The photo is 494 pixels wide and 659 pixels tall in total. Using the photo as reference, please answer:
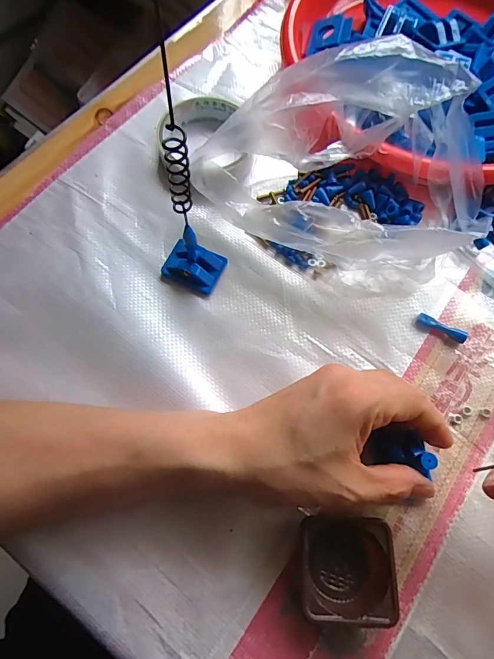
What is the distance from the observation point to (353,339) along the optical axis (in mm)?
301

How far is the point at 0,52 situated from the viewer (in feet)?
3.17

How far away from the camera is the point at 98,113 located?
1.226 feet

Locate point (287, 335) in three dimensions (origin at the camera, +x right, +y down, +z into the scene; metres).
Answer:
(0.031, 0.004, 0.300)

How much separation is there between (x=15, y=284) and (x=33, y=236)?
4.6 centimetres

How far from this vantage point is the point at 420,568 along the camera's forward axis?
0.25 m

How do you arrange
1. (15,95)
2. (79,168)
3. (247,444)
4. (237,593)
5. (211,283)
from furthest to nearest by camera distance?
1. (15,95)
2. (79,168)
3. (211,283)
4. (237,593)
5. (247,444)

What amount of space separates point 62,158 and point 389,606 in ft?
1.38

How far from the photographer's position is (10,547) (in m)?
0.23

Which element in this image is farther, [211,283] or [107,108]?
[107,108]

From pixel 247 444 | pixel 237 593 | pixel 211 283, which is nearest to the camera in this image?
pixel 247 444

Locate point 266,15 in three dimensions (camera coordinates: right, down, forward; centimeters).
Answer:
(2.2, -34.4, 42.9)

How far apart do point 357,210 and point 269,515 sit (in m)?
0.26

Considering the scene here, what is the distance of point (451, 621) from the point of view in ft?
0.79

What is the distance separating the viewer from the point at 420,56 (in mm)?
243

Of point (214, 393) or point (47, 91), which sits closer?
point (214, 393)

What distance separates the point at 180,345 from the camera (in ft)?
0.97

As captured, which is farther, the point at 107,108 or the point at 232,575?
the point at 107,108

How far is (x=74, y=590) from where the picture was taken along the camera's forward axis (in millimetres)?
236

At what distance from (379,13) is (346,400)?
41.3 cm

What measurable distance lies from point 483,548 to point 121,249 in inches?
13.29

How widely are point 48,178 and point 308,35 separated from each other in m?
0.30

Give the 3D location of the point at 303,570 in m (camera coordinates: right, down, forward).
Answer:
(0.033, 0.139, 0.226)
